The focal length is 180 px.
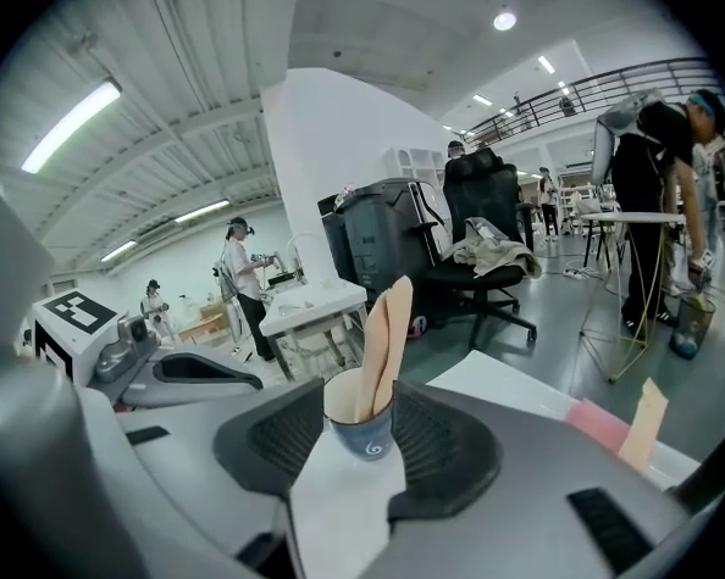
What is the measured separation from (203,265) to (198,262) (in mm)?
143

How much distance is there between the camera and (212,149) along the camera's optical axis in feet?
5.901

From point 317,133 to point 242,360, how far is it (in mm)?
3060

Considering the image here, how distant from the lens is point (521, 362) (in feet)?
2.406

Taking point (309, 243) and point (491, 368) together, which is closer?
point (491, 368)

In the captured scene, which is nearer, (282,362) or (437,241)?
(282,362)

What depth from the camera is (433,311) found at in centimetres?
126.0

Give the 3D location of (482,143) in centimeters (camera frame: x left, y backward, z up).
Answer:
(-380.9, -437.5, 468.2)

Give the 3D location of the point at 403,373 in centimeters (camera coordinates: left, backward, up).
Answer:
(-22.0, -92.6, -45.2)

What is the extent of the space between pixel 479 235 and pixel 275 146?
1697mm

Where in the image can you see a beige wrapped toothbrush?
(382, 338)

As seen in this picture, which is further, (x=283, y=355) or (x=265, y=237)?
(x=265, y=237)

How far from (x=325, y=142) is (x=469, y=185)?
6.227 ft

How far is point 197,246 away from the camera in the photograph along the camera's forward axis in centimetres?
351.2

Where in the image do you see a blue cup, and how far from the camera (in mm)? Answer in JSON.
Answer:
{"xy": [364, 429], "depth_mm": 133}

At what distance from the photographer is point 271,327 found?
27.49 inches

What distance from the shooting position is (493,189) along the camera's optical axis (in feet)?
3.062

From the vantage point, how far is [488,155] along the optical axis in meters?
0.885

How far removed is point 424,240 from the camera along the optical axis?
3.836 ft
